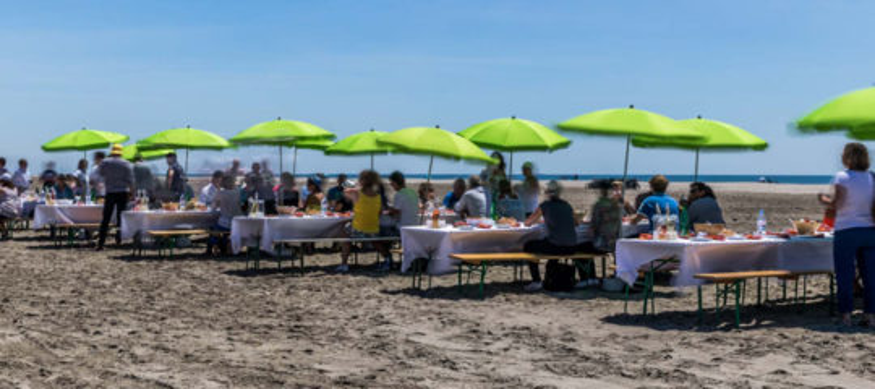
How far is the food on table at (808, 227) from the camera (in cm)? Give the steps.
Edges: (793, 225), (820, 225)
Real size ~ 24.9 cm
Size in pixels = 820 - 793 = 27 px
Focal length ~ 910 px
Depth = focal length * real size / size in pixels = 910 * 24.9 / 27 = 839.2 cm
